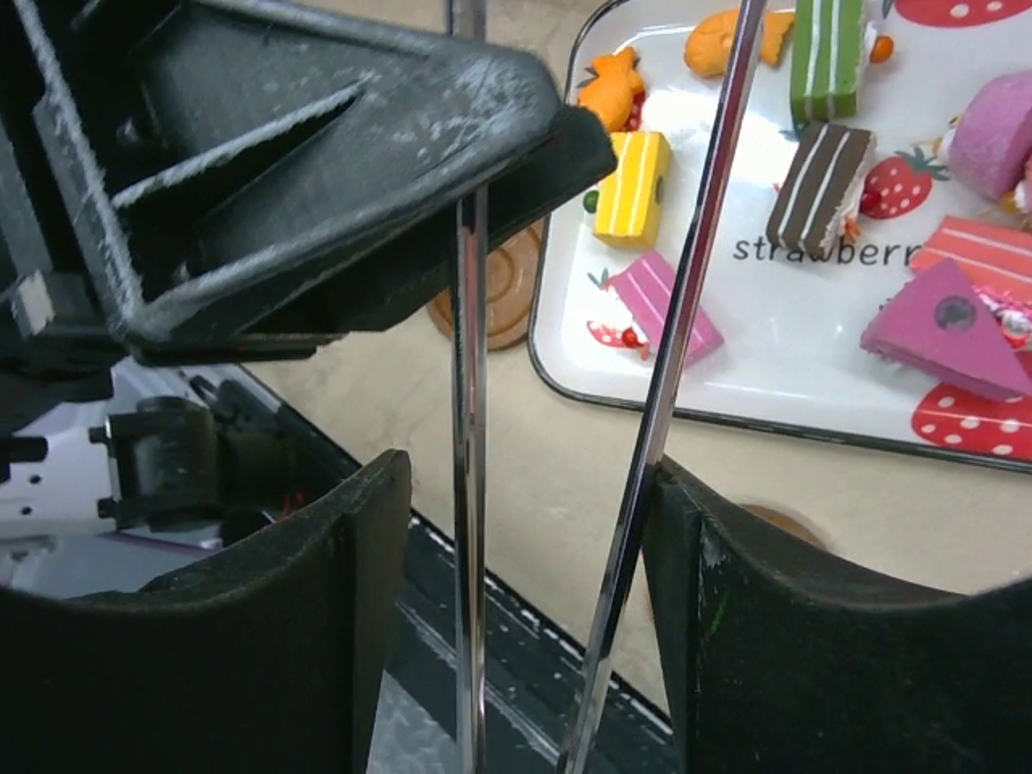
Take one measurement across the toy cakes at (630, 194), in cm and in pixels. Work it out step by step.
True size: about 6.8 cm
Edge pixels: (620, 245), (643, 131)
Apparent size = sqrt((643 - 620)^2 + (245 - 131)^2) = 116 px
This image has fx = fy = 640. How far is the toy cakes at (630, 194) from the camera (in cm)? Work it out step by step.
Distance = focal length * true size / apparent size = 640 * 6.8 / 116 = 37.5 cm
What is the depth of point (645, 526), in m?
0.135
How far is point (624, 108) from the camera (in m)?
0.398
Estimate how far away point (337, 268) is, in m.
0.113
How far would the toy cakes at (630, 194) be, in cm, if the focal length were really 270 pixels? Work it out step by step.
Distance = focal length * true size / apparent size = 270 * 6.8 / 116 = 15.8 cm
